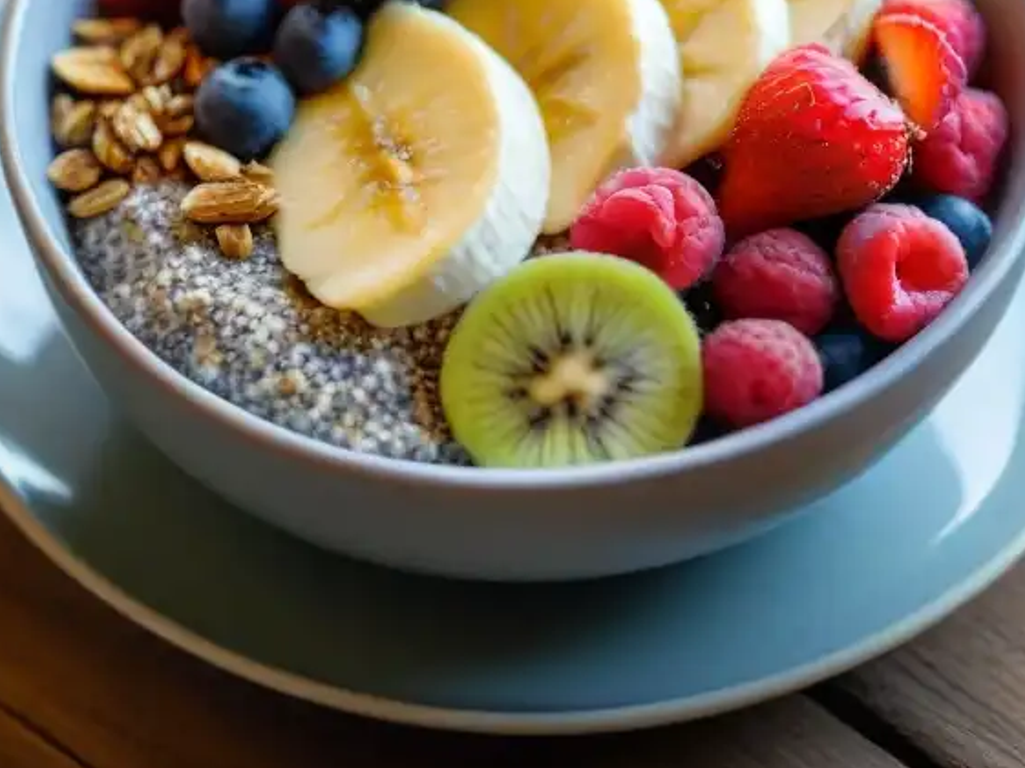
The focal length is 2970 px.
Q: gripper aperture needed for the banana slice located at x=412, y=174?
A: 39 mm
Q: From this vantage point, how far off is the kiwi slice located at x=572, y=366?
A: 413 mm
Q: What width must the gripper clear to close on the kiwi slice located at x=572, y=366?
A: 36 mm
